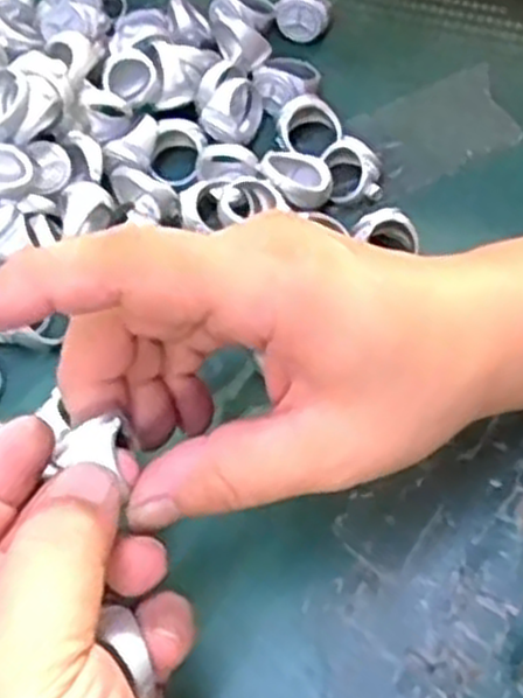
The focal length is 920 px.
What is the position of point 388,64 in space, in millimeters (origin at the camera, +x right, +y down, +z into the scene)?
(54, -121, 382)

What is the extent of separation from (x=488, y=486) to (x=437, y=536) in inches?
0.90

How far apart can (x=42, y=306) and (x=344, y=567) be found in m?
0.127

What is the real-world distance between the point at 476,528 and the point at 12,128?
0.204 meters

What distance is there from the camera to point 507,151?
0.354 meters

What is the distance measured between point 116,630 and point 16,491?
4.4 centimetres

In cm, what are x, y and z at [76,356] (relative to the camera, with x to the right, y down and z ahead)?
(-4.8, 0.1, 24.9)

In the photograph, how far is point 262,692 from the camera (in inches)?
10.81

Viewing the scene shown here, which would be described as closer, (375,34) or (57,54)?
(57,54)

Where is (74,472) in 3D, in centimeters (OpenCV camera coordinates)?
(-4.4, 2.9, 22.9)

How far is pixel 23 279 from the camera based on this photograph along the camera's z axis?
215mm

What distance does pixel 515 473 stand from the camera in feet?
0.960

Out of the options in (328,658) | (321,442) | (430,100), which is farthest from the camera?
(430,100)

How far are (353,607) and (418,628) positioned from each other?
2.0 cm

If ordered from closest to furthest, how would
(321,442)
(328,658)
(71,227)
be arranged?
1. (321,442)
2. (328,658)
3. (71,227)

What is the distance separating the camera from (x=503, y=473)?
29.4cm

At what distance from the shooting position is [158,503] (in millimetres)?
237

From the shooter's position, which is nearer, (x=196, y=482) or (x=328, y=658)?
(x=196, y=482)

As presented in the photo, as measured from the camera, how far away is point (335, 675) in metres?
0.272

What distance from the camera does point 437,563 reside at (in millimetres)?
283

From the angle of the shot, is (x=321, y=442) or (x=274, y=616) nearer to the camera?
(x=321, y=442)

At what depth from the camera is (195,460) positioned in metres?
0.236
